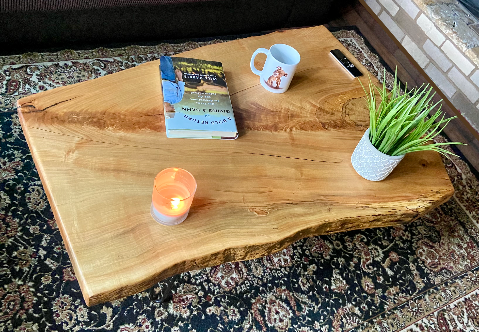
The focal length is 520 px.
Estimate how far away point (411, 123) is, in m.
1.004
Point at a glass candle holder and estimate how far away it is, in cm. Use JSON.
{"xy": [172, 195], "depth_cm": 94.5}
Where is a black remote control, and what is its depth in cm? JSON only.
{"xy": [346, 63], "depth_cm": 130.7}
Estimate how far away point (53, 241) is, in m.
1.219
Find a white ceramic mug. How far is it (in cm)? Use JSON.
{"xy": [277, 67], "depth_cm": 113.7}
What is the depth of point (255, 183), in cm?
102.0
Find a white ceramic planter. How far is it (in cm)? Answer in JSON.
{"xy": [372, 160], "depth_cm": 106.0}
